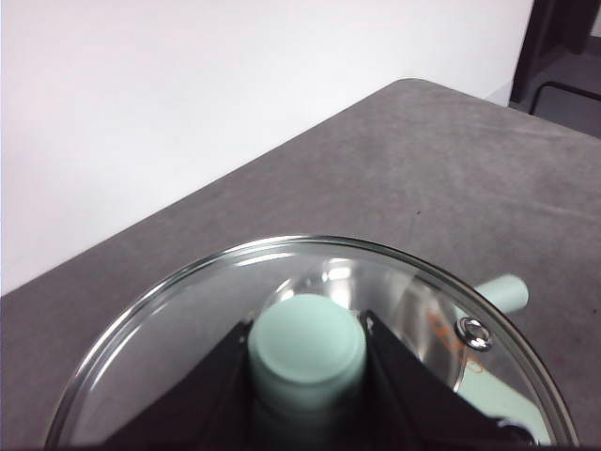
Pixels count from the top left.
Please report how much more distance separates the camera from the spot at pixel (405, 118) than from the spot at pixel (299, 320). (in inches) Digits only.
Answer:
27.5
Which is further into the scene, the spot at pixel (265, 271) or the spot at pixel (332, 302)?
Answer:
spot at pixel (265, 271)
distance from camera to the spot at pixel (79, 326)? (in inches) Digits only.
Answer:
19.8
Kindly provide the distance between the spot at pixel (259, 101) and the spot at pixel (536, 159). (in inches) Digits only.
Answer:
18.2
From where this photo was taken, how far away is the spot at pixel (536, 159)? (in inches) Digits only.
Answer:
27.7
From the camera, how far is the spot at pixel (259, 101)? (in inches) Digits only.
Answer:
26.8
